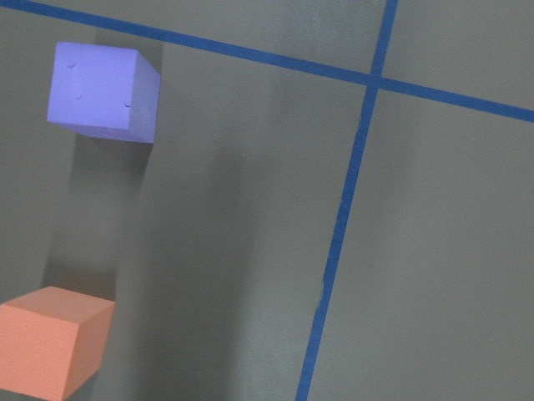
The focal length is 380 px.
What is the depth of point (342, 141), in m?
0.338
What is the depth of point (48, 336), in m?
0.275
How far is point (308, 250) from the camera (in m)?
0.337
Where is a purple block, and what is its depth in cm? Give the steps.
Location: (104, 91)
Edges: (51, 86), (157, 98)
Size in the image = sqrt((157 - 51)^2 + (98 - 86)^2) = 107 px
Actual size: about 8.1 cm
Depth = focal length * actual size / size in the image = 380 * 8.1 / 107 = 28.8 cm
